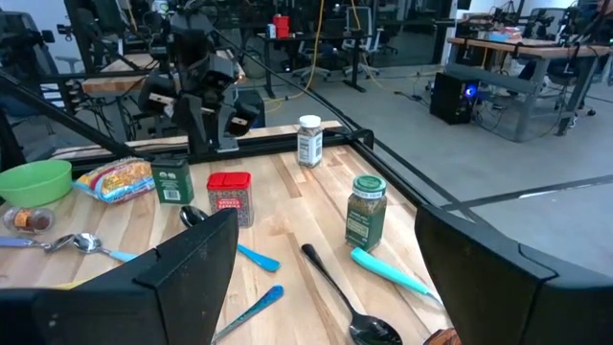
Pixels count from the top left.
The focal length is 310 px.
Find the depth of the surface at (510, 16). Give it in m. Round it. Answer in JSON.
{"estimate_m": 3.2}
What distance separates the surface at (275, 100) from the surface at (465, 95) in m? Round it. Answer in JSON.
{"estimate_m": 2.2}
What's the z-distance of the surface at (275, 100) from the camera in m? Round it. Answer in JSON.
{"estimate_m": 4.1}
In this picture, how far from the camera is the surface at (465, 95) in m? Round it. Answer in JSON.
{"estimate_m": 3.3}
